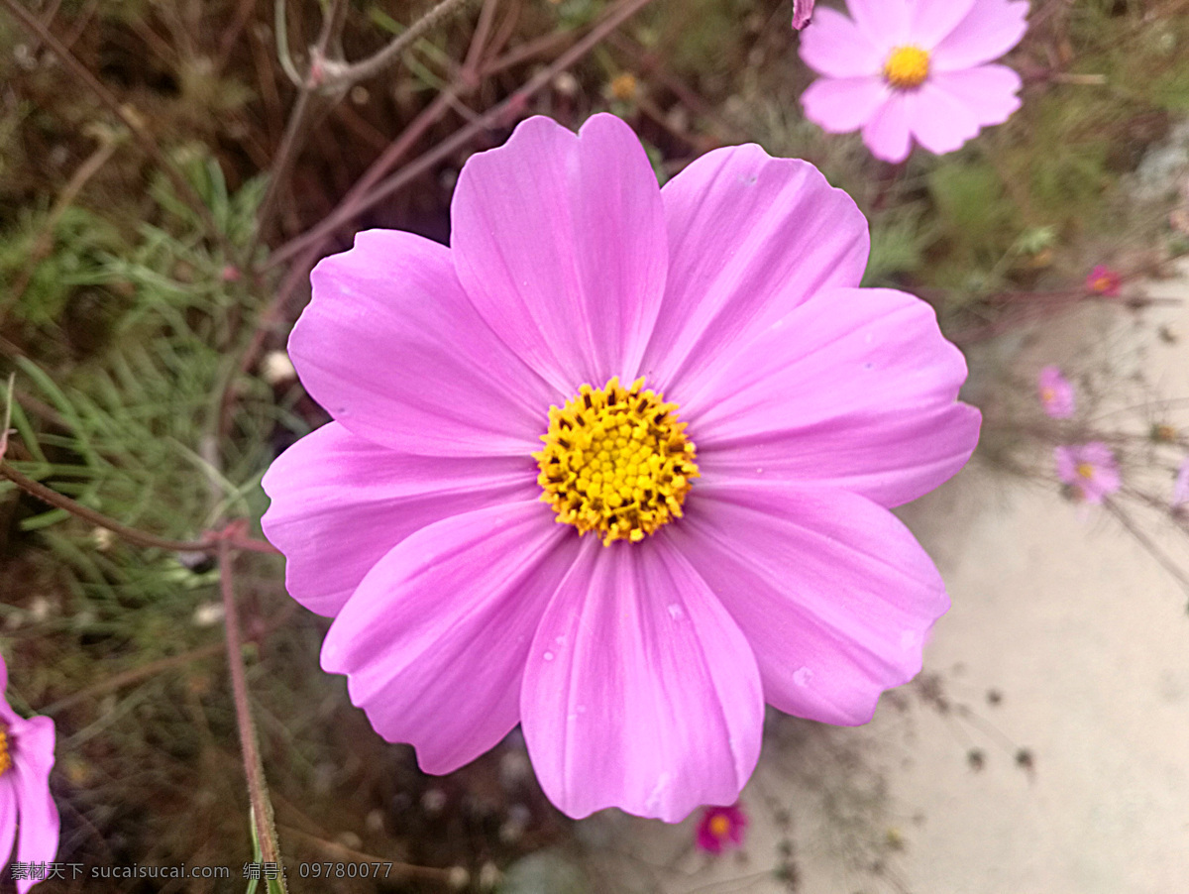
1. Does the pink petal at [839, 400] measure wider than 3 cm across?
No.
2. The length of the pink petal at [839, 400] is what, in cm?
2.6
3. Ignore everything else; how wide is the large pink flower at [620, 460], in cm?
6.6
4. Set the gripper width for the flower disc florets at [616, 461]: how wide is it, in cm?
1.6
